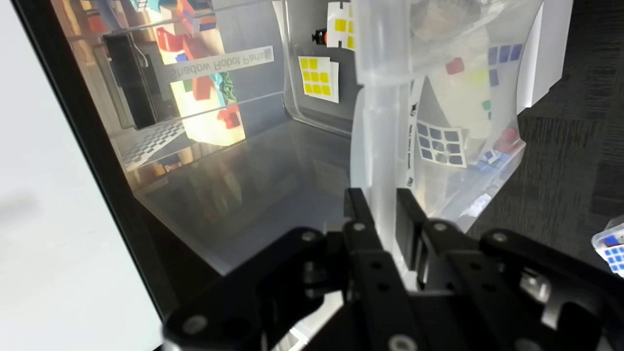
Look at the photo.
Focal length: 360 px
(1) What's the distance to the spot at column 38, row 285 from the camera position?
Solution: Around 24.3 centimetres.
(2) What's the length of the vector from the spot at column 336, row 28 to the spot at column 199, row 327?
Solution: Around 42.9 centimetres.
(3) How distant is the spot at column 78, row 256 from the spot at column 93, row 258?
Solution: Around 1.0 centimetres.
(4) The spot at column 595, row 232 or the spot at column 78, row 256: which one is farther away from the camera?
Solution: The spot at column 595, row 232.
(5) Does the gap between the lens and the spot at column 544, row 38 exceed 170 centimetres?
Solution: No.
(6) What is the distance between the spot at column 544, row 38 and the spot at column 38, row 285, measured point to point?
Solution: Around 100.5 centimetres.
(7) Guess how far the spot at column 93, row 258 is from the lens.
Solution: Around 26.4 centimetres.
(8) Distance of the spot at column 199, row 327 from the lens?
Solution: Around 8.1 centimetres.
